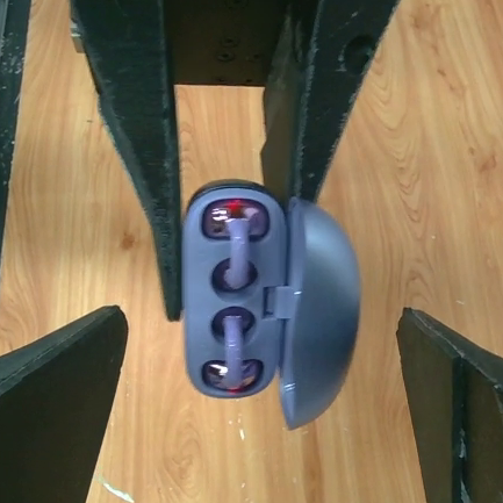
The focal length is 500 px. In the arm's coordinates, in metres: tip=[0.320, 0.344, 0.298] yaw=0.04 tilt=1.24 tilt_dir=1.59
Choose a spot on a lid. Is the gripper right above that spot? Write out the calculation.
Lid: at (321, 293)
Spot straight below the gripper: (257, 322)
Error right in the image ≈ 0.015 m
Error up in the image ≈ -0.001 m
Image right, in the arm's axes = (cos(yaw), sin(yaw)) = (cos(0.04), sin(0.04)) = (0.999, 0.040)
Image up, in the arm's axes = (-sin(yaw), cos(yaw)) = (-0.040, 0.999)
Move = error right · image right + error up · image up = 0.015 · (0.999, 0.040) + (-0.001) · (-0.040, 0.999) = (0.015, 0.000) m
Goal = tip + move = (0.320, 0.344) + (0.015, 0.000) = (0.335, 0.344) m
Distance to move = √(0.015² + 0.000²) = 0.015 m
Lined up (within 0.02 m)? 0.015 < 0.02, so yes
